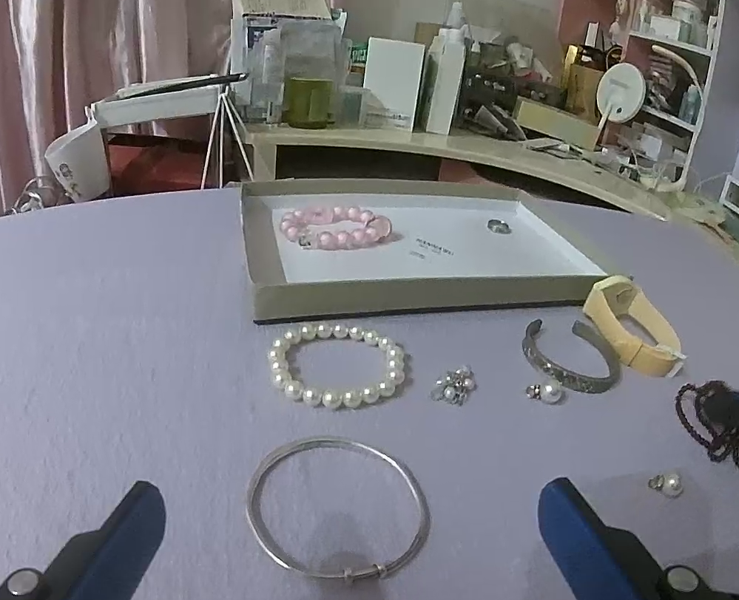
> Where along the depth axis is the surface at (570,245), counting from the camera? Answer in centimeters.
40.5 cm
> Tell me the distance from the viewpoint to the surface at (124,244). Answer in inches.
13.3 in
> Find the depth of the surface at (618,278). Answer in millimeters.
297 mm
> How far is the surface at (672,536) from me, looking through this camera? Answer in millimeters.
161 mm
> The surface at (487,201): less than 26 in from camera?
Yes
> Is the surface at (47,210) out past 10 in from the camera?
Yes
